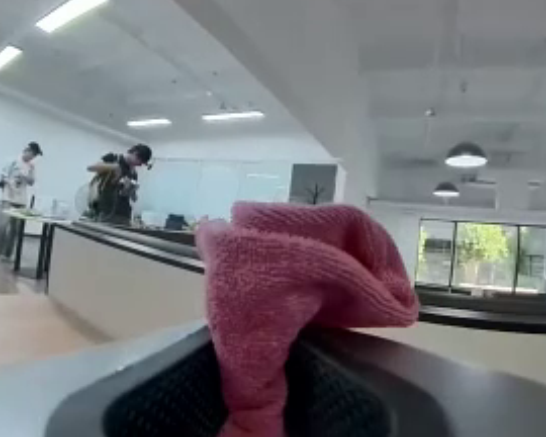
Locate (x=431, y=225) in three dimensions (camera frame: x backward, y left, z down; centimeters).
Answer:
(-510.2, -279.1, 17.2)

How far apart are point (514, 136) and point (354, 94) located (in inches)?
125.77

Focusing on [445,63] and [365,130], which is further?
[365,130]

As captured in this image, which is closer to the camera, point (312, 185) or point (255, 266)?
point (255, 266)

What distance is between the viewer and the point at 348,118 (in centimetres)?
376.7

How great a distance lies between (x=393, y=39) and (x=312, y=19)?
1441 millimetres

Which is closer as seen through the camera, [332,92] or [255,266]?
[255,266]

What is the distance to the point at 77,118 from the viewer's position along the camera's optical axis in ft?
16.781

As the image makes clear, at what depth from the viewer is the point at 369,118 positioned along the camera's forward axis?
16.434 ft

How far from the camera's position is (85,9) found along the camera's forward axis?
204.9 cm

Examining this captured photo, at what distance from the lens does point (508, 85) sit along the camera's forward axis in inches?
135.62

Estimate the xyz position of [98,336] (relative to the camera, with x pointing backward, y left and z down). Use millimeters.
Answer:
(-698, 437, 311)

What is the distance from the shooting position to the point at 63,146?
5.057m

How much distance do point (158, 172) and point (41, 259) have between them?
2830 millimetres

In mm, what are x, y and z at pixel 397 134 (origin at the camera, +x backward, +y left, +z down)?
(-5268, -2303, -1501)

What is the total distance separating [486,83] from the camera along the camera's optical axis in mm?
3532

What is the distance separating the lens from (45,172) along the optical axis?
4.785 meters

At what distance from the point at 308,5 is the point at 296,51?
0.531 m

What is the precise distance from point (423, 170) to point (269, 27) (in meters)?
4.555

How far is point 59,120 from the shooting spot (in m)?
4.940

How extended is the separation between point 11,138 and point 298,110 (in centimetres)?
515.6

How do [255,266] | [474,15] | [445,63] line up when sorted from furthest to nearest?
[445,63] > [474,15] > [255,266]

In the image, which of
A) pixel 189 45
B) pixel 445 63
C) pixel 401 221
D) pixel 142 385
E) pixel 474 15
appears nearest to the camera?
pixel 142 385
